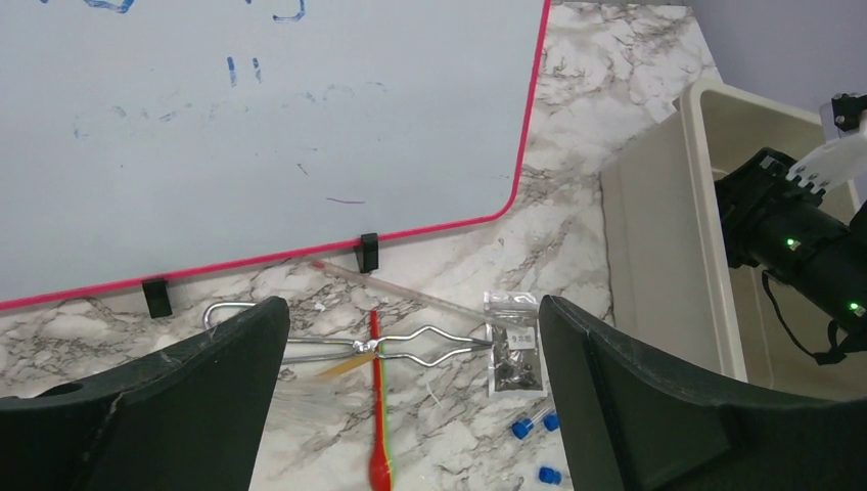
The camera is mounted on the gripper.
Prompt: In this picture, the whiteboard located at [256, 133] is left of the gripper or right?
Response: left

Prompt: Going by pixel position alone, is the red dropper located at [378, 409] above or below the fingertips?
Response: below

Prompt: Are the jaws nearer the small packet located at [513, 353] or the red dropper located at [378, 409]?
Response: red dropper

